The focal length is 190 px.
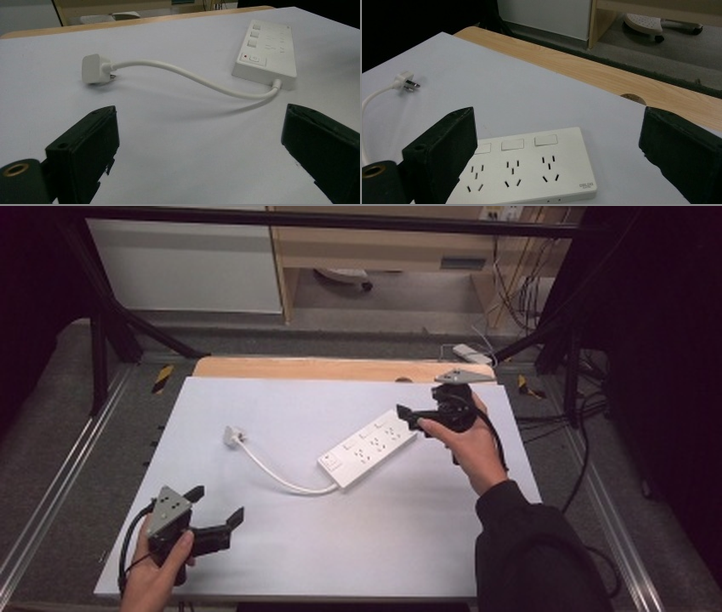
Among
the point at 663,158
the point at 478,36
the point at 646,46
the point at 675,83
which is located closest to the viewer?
the point at 663,158

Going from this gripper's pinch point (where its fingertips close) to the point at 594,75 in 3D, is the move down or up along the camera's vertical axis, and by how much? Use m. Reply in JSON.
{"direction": "up", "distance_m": 0.063}

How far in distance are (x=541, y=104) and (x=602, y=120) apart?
10.3 centimetres

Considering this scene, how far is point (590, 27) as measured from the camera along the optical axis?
1.403m

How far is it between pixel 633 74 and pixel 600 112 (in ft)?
0.486

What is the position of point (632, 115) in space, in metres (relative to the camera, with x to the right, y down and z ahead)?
(0.142, 0.021, 0.289)

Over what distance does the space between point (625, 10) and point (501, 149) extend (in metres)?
1.322

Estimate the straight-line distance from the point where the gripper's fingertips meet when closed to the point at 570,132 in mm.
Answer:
143

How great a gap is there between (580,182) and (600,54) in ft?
4.677

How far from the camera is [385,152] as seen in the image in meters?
0.280

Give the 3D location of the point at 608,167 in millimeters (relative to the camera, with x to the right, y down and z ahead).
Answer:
(86, 85, 236)

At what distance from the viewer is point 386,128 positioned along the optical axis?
314 mm

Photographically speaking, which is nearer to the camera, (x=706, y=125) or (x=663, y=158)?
(x=663, y=158)

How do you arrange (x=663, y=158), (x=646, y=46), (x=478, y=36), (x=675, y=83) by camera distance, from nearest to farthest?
(x=663, y=158), (x=478, y=36), (x=675, y=83), (x=646, y=46)

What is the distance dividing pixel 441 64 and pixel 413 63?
0.083 metres

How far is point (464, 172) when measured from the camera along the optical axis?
221 millimetres

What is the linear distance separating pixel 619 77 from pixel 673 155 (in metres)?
0.332

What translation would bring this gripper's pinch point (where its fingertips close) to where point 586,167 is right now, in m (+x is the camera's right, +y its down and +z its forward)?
(0.043, 0.070, 0.101)

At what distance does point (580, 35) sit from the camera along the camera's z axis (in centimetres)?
149.6

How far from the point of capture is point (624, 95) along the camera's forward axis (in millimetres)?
345

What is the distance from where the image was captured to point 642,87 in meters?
0.355

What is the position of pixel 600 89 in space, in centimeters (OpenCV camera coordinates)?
(10.5, -2.2, 33.1)

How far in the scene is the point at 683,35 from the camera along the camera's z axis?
5.144 feet

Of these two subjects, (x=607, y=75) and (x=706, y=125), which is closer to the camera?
(x=706, y=125)

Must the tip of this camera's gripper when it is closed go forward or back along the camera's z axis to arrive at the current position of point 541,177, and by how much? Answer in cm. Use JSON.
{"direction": "forward", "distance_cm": 9.9}

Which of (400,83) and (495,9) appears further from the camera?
(495,9)

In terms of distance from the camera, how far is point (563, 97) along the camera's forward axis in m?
0.326
